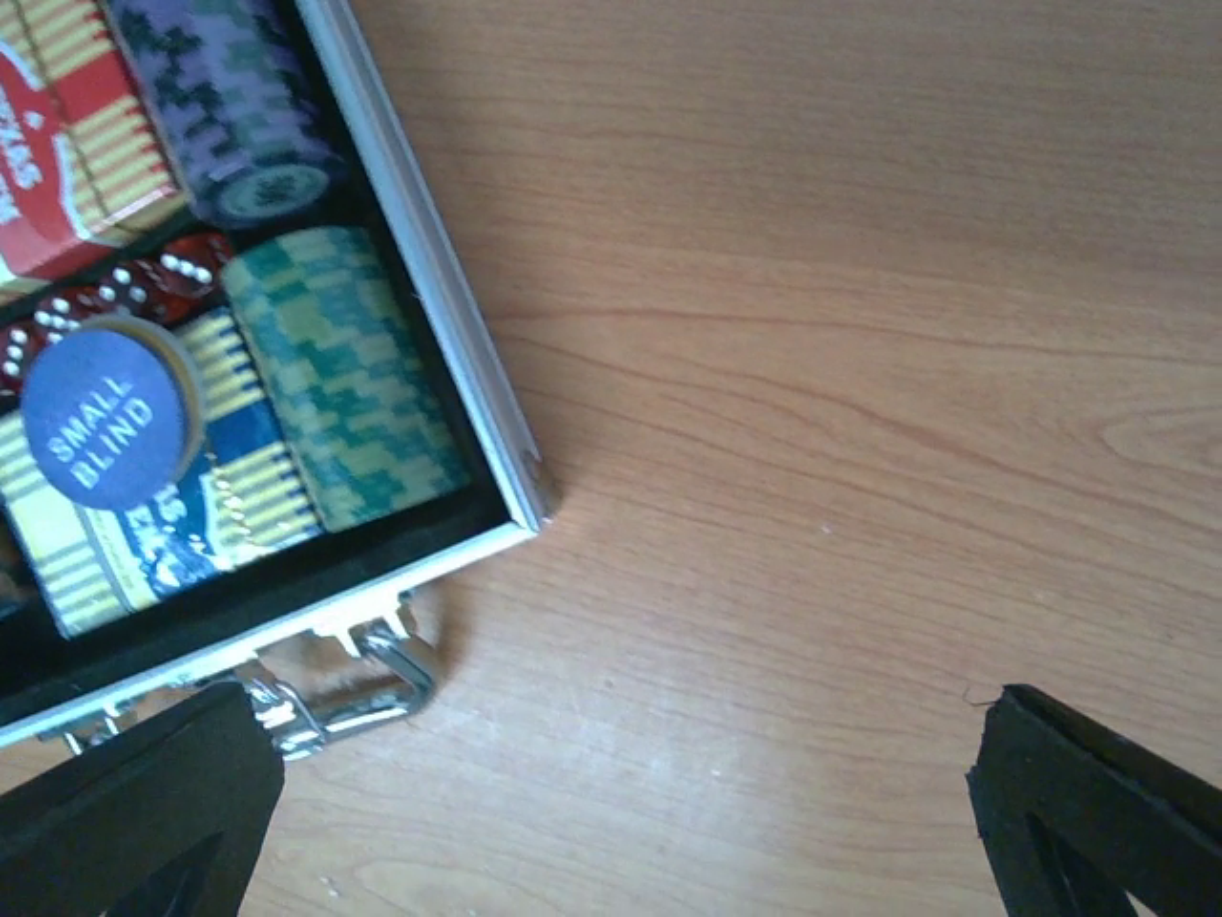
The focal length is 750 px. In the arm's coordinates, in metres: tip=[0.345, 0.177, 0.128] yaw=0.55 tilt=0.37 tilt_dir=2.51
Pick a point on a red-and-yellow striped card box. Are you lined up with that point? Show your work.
Red-and-yellow striped card box: pixel (86, 176)
Spot straight below the gripper: (684, 533)
Gap right in the picture ≈ -0.157 m
Gap up in the picture ≈ 0.096 m
Picture right, in the arm's axes = (cos(yaw), sin(yaw)) = (cos(0.55), sin(0.55)) = (0.853, 0.523)
Picture up, in the arm's axes = (-sin(yaw), cos(yaw)) = (-0.523, 0.853)
Move = gap right × picture right + gap up × picture up = -0.157 × (0.853, 0.523) + 0.096 × (-0.523, 0.853) = (-0.184, 0.000) m
Target = tip + move = (0.345, 0.177) + (-0.184, 0.000) = (0.161, 0.177) m
Distance to move = √((-0.184)² + 0.000²) = 0.184 m
Lined up (within 0.02 m)? 0.184 ≥ 0.02, so no
